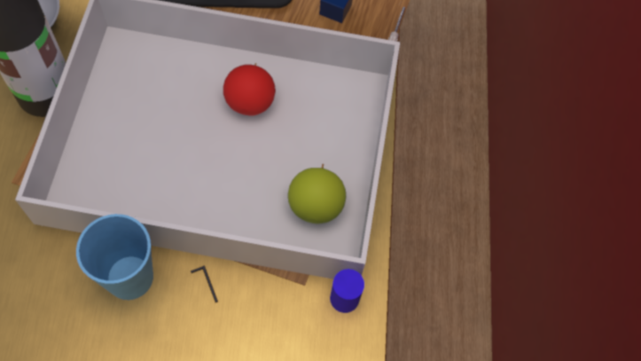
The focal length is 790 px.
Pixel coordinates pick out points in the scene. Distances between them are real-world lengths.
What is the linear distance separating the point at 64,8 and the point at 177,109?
232 millimetres

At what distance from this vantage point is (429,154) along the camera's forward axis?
2.079 m

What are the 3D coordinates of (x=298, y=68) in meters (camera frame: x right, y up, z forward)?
(-0.030, 0.151, 1.064)

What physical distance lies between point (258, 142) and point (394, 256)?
100.7 cm

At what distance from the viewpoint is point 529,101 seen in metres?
1.728

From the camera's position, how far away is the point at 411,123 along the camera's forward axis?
211.5 centimetres

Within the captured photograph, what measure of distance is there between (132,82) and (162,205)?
182 mm

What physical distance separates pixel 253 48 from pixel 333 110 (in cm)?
14.1

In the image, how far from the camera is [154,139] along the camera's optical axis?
1.010 meters

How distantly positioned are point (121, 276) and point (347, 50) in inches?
15.83

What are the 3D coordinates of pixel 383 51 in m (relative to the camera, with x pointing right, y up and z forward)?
(0.081, 0.167, 1.017)

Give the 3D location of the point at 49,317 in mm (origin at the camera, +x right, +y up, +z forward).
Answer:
(-313, -159, 915)

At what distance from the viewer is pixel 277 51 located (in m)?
1.061

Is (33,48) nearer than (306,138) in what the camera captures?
Yes

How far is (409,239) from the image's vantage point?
1978 millimetres

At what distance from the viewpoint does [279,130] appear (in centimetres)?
102.4

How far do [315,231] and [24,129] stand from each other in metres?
0.397

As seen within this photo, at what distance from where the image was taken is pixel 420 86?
2.164 meters

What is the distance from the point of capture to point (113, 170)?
989mm
